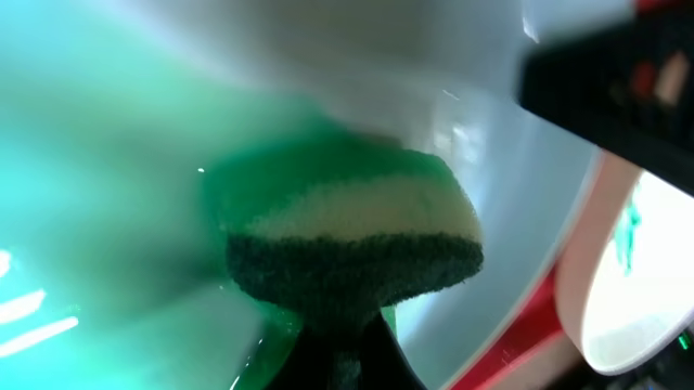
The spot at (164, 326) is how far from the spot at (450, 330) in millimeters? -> 107 mm
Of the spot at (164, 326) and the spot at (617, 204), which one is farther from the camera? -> the spot at (617, 204)
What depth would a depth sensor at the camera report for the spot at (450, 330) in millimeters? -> 141 mm
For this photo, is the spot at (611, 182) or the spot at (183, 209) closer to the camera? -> the spot at (183, 209)
